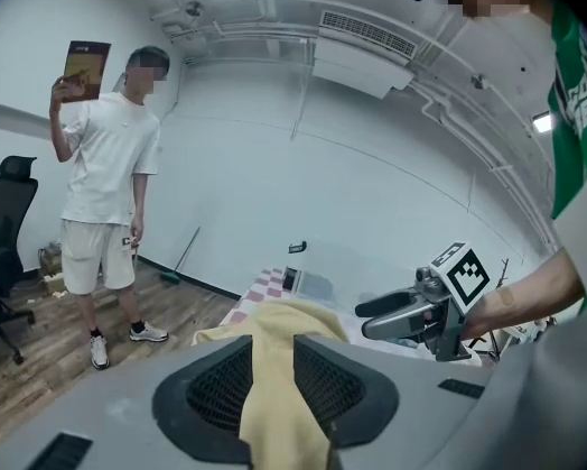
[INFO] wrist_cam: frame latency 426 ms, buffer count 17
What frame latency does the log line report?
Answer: The log line reports a frame latency of 426 ms.
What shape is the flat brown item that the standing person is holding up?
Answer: It is rectangular.
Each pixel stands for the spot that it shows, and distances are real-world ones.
Quick check: how far is pixel (180, 269) from pixel (273, 176)? Round it.
Answer: Approximately 1.6 meters.
Judging from the image, how far is pixel (396, 191) from the cloth at (287, 339)? Round it.
Answer: Approximately 2.2 meters.
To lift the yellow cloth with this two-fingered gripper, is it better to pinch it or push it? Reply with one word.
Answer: Pinch
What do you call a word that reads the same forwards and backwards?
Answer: A palindrome
What's the camera's distance to pixel (230, 211)? Round it.
Answer: Approximately 1.8 meters.
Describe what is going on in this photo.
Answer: A gripper is over a pale yellow cloth in a room with white walls and a wood-look floor. On the left, a person in a white T-shirt and light shorts stands holding up a flat brown item. On the right, another person's arm reaches in beside a second gripper with a black-and-white marker on it.
Checking: how far is the cloth at (287, 339) from my camera right now? Round it.
Answer: Approximately 0.2 meters.
